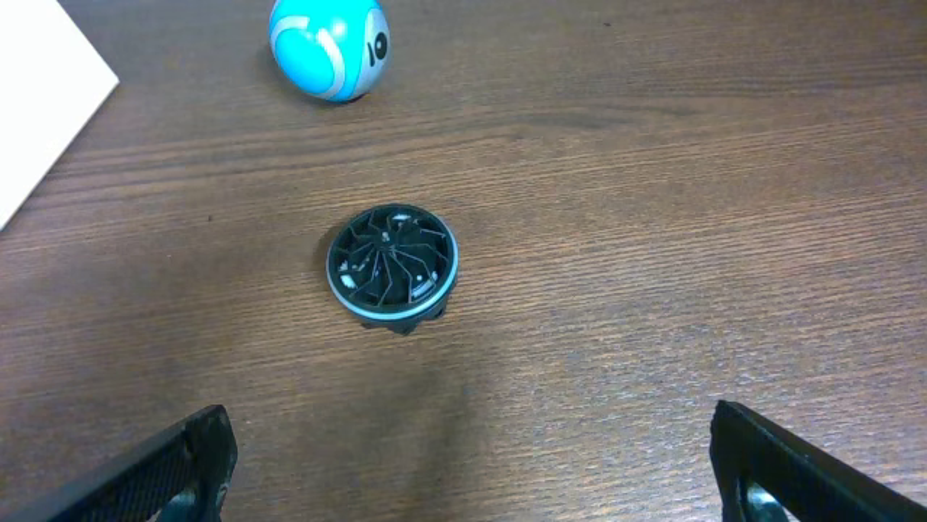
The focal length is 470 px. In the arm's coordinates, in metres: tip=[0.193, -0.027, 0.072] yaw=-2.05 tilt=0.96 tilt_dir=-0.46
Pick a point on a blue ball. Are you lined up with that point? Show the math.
Blue ball: at (329, 34)
Going straight down, the gripper lands at: (464, 477)
Offset right in the picture ~ -0.063 m
Offset up in the picture ~ 0.184 m
Picture right, in the arm's axes = (cos(yaw), sin(yaw)) = (cos(-2.05), sin(-2.05)) = (-0.461, -0.887)
Picture up, in the arm's axes = (-sin(yaw), cos(yaw)) = (0.887, -0.461)
Move = offset right * picture right + offset up * picture up = -0.063 * (-0.461, -0.887) + 0.184 * (0.887, -0.461) = (0.192, -0.029) m
Target = tip + move = (0.193, -0.027) + (0.192, -0.029) = (0.385, -0.056) m
Length of the move = sqrt(0.192**2 + (-0.029)**2) = 0.194 m
Lined up (within 0.02 m)? 0.194 >= 0.02, so no
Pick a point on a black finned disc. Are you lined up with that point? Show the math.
Black finned disc: at (391, 268)
Going straight down, the gripper lands at: (464, 477)
Offset right in the picture ~ -0.028 m
Offset up in the picture ~ 0.072 m
Picture right, in the arm's axes = (cos(yaw), sin(yaw)) = (cos(-2.05), sin(-2.05)) = (-0.461, -0.887)
Picture up, in the arm's axes = (-sin(yaw), cos(yaw)) = (0.887, -0.461)
Move = offset right * picture right + offset up * picture up = -0.028 * (-0.461, -0.887) + 0.072 * (0.887, -0.461) = (0.077, -0.008) m
Target = tip + move = (0.193, -0.027) + (0.077, -0.008) = (0.270, -0.035) m
Length of the move = sqrt(0.077**2 + (-0.008)**2) = 0.077 m
Lined up (within 0.02 m)? 0.077 >= 0.02, so no
